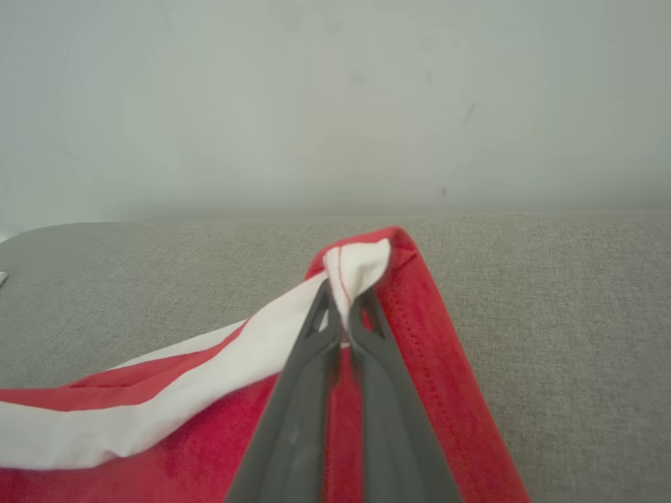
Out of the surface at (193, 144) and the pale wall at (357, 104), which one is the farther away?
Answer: Probably the surface at (193, 144).
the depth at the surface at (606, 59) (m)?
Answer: Depth: 0.231 meters.
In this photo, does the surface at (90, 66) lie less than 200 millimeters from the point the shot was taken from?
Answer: Nope.
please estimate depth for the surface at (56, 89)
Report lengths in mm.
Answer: 373 millimeters, roughly.
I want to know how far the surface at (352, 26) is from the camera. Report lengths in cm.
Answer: Looks like 26.1 centimeters.
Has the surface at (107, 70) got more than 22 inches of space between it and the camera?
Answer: Nope.
